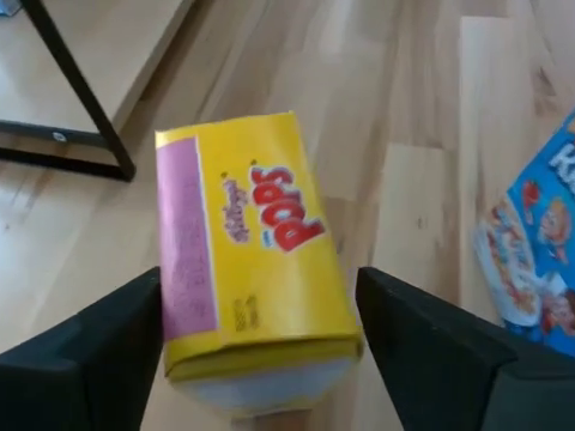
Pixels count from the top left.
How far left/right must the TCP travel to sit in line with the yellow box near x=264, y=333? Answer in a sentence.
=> Relative to the jaws, the side-to-side position of the yellow box near x=264, y=333 is 4mm left.
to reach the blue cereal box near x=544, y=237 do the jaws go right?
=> yes
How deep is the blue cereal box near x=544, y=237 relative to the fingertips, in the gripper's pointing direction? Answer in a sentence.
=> The forward distance from the fingertips along the approach axis to the blue cereal box near x=544, y=237 is 42mm.
